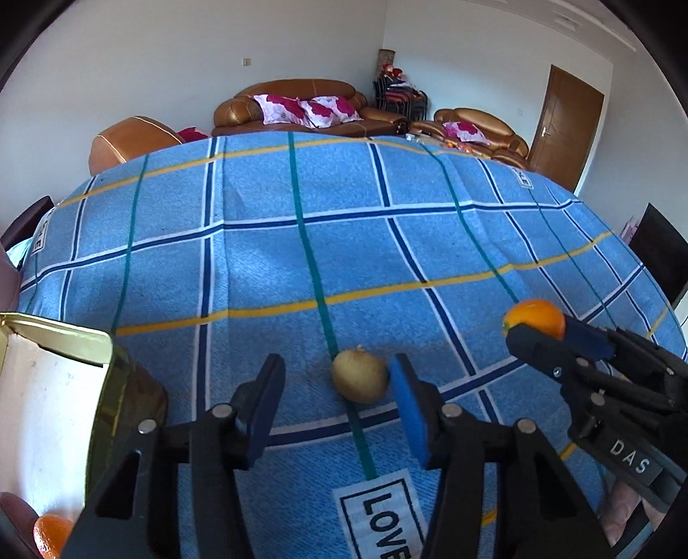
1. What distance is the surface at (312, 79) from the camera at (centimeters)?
Roughly 220.8 centimeters
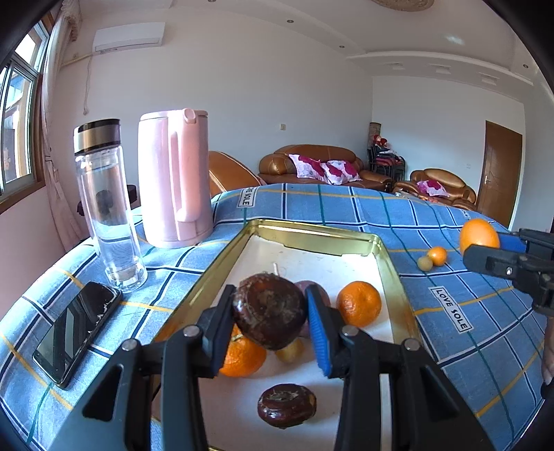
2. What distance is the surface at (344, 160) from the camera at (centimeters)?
Roughly 315.3 centimeters
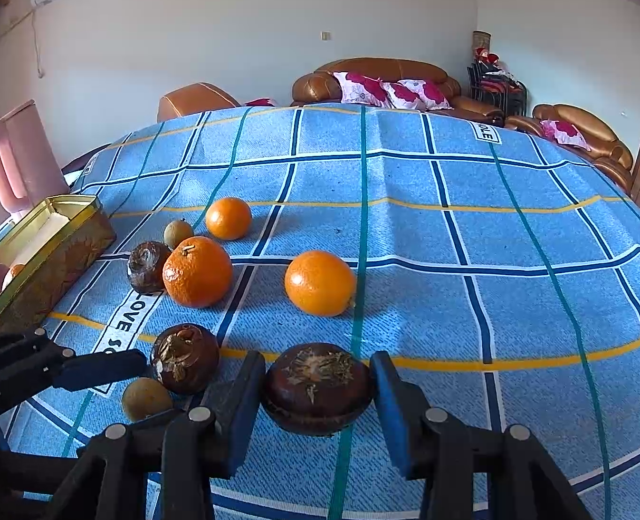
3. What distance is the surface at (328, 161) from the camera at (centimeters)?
Roughly 30.8 centimeters
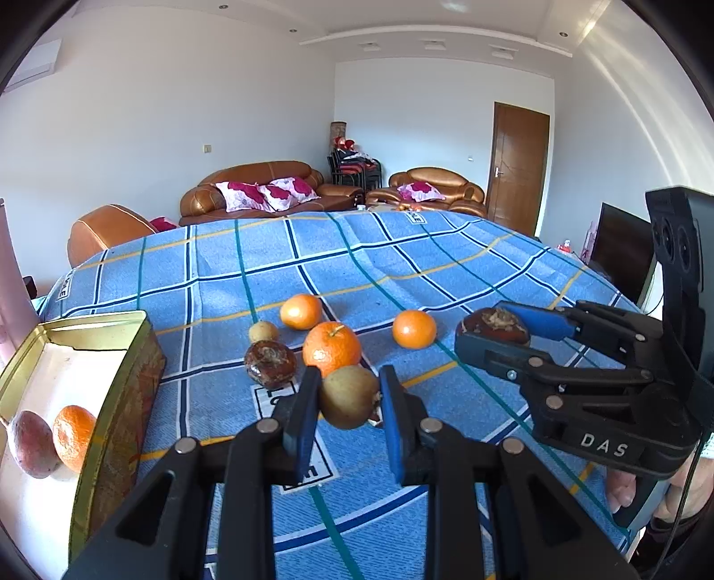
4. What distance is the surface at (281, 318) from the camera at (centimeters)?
Roughly 26.3 centimeters
